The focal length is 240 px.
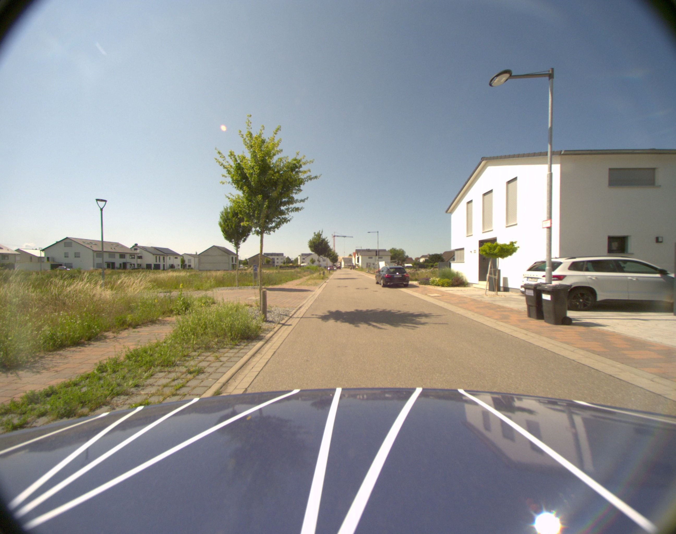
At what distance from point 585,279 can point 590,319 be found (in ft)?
3.83

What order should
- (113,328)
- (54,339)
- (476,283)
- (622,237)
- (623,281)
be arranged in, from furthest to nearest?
(476,283) > (622,237) > (623,281) > (113,328) > (54,339)

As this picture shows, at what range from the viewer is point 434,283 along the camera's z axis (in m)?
16.2

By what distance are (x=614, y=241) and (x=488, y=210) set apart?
556 centimetres

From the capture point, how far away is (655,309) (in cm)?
777

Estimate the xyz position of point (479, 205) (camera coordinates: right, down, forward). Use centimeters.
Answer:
(859, -390, 1454)

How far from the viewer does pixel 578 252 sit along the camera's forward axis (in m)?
9.14

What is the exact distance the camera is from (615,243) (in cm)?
927

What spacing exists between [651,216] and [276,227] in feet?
46.0

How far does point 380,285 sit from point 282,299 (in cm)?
957

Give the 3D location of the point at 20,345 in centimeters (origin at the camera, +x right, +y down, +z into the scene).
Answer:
(-580, 138, 432)

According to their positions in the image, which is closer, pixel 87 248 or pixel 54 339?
pixel 54 339

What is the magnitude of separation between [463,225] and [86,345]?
1856 cm

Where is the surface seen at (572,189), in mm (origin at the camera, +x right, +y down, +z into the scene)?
(8919, -3077, 9092)

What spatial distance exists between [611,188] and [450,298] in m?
7.25

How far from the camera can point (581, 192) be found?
910 centimetres

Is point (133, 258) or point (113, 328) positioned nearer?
point (113, 328)

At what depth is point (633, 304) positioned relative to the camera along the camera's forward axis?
6.70 metres

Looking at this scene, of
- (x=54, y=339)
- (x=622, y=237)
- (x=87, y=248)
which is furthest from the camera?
(x=87, y=248)

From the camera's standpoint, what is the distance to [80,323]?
4.97 metres

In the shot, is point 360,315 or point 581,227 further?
point 581,227

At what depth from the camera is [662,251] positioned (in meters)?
9.09

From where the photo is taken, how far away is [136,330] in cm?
580
